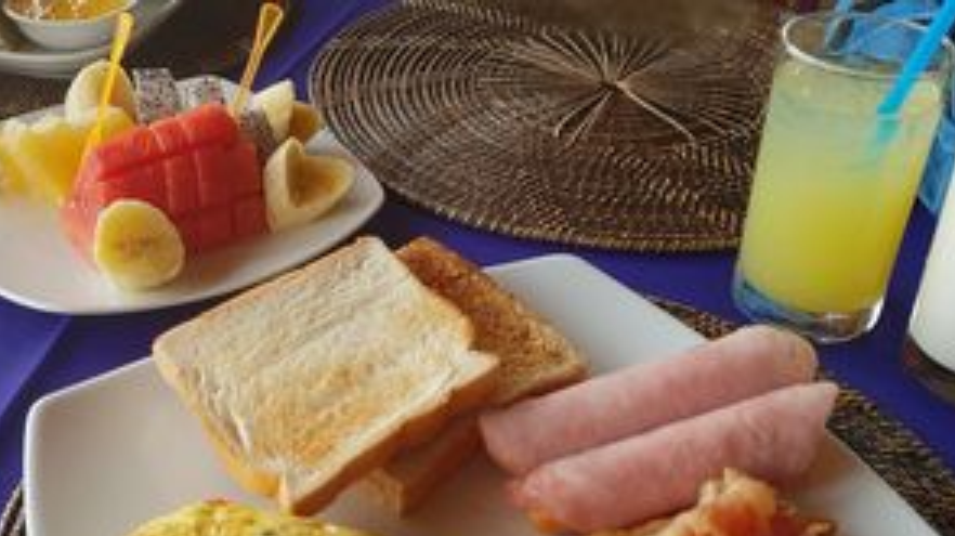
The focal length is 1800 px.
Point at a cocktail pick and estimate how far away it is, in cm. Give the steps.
Pixel: (112, 76)
Edges: (86, 154), (128, 14)
Apparent size = √((128 − 86)² + (154 − 14)²) = 146 px
Actual size ≈ 6.1 cm
Distance from the camera = focal length × actual size / apparent size = 1800 × 6.1 / 146 = 75.2 cm
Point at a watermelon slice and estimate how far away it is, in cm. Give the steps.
Pixel: (173, 180)
Edges: (73, 190), (261, 173)
Apparent size = √((261 − 73)² + (190 − 173)²) = 189 px
Actual size ≈ 7.7 cm
Distance from the camera = focal length × actual size / apparent size = 1800 × 7.7 / 189 = 73.3 cm
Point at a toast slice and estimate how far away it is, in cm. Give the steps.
Pixel: (326, 371)
Edges: (186, 407), (472, 336)
Apparent size = √((472 − 186)² + (407 − 336)²) = 295 px
Actual size ≈ 10.7 cm
Distance from the camera = focal length × actual size / apparent size = 1800 × 10.7 / 295 = 65.3 cm
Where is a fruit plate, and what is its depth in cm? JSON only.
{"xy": [73, 280], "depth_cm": 73.0}
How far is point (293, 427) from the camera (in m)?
0.633
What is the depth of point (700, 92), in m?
0.859
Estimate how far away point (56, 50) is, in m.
0.884
